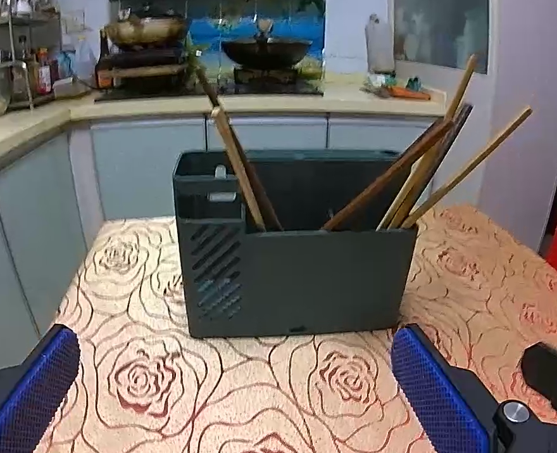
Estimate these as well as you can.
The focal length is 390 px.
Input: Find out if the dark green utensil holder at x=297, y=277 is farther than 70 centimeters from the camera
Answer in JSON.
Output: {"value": false}
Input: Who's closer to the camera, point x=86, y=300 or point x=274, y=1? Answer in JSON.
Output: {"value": "point x=86, y=300"}
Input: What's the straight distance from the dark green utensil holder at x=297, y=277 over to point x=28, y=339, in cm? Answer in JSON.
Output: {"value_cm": 83.8}
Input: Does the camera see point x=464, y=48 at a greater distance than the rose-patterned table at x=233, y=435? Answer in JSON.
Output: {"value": true}
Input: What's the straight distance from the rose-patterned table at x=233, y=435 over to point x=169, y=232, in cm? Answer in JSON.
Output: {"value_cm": 35.3}
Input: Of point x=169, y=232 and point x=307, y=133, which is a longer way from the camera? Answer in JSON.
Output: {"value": "point x=307, y=133"}
